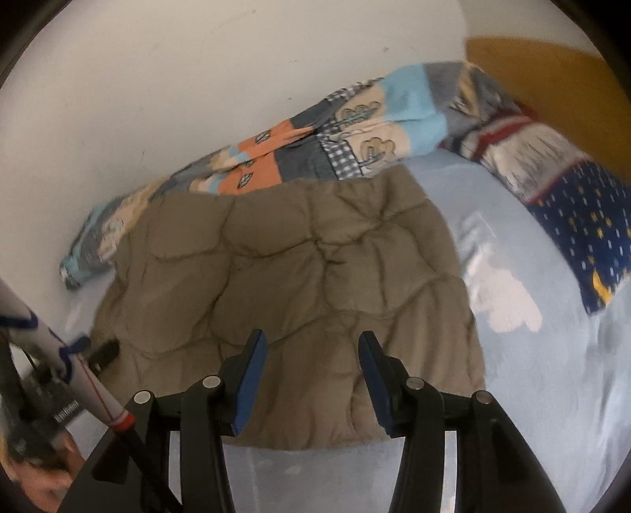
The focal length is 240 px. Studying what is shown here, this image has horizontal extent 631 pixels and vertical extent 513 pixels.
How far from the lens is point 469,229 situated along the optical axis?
323 mm

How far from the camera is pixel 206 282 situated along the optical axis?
223 mm

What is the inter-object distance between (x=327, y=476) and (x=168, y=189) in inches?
28.74

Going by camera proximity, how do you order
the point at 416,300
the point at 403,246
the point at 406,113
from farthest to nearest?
1. the point at 406,113
2. the point at 403,246
3. the point at 416,300

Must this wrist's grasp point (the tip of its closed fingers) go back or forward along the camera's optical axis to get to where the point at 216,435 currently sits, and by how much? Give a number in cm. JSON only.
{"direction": "back", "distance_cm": 7.5}

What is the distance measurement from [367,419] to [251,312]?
13.2 centimetres

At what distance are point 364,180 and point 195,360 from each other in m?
0.258

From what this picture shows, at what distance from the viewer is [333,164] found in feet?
1.649

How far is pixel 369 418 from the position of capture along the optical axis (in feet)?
0.544

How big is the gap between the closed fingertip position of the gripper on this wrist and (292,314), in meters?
0.071

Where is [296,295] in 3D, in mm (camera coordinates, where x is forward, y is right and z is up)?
(204, -13, -19)

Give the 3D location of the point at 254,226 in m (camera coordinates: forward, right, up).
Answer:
(0.253, -0.062, 0.050)

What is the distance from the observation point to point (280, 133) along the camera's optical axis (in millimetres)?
593

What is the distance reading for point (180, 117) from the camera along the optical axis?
785mm

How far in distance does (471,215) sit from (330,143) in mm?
349

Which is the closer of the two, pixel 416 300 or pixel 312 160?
pixel 416 300

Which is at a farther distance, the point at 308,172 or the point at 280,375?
the point at 308,172

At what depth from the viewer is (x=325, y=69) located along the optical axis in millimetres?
707

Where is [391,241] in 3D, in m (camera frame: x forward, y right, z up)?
(0.223, 0.076, 0.030)

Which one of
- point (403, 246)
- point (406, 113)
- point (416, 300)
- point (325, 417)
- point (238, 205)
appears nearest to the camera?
point (325, 417)

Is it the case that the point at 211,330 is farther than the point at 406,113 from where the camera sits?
No

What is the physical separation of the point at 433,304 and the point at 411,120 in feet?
1.559

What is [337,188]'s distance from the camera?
256 millimetres

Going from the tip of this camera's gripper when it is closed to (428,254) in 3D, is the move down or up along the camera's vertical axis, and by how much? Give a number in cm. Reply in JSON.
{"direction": "up", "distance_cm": 5.3}

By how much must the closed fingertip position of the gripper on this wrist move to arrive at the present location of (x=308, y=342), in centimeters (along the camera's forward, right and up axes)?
(6.0, -0.4, -1.9)

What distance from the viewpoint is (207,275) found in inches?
8.98
